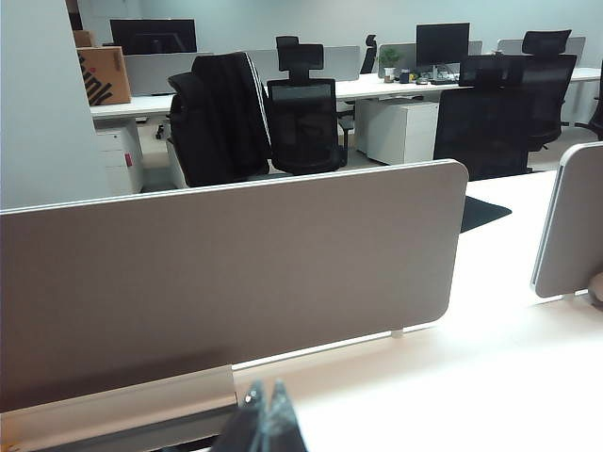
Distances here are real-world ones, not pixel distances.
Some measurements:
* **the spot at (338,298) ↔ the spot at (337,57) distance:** 425.6cm.
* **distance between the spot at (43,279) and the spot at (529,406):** 73.8cm.
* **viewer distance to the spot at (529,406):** 66.9cm.
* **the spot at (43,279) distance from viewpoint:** 58.2cm.
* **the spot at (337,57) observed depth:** 453.2cm.
